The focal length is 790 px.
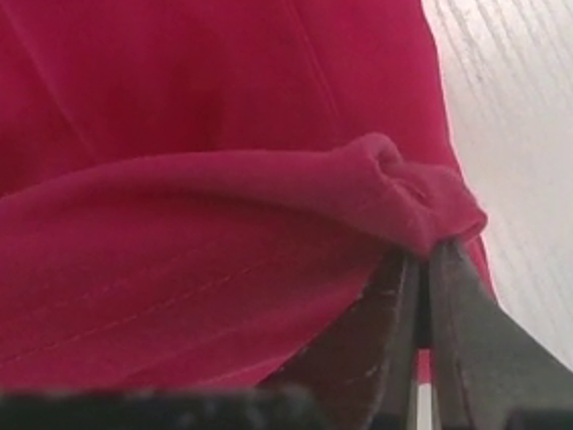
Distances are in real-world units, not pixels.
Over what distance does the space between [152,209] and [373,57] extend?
104 mm

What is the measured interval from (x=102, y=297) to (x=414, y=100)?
119 millimetres

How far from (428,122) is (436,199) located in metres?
0.108

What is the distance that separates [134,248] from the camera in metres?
0.158

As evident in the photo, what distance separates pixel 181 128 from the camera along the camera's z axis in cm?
23.6

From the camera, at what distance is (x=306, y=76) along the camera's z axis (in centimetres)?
23.2

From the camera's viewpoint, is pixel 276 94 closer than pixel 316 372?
No

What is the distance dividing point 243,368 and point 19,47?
0.126 metres

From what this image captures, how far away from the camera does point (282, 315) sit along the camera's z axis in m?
0.152

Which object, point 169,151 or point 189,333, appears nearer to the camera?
point 189,333

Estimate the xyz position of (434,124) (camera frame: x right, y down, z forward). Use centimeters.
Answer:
(4.6, -2.8, 24.2)

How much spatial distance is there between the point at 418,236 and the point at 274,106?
109 millimetres

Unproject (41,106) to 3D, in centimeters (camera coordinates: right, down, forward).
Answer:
(-6.9, -3.1, 23.9)

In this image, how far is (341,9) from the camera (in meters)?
0.231

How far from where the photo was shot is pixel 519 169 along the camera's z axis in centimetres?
25.2

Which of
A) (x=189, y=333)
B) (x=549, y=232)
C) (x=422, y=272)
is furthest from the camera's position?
(x=549, y=232)

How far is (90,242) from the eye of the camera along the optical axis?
0.160 metres

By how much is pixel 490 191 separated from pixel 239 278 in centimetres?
12.9

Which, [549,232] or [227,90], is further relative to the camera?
[549,232]

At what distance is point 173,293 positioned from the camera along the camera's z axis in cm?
15.7

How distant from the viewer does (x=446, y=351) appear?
0.304 feet

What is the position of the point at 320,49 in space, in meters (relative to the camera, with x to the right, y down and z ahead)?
(0.010, -0.049, 0.232)

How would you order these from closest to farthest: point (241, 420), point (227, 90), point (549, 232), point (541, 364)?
point (241, 420), point (541, 364), point (227, 90), point (549, 232)
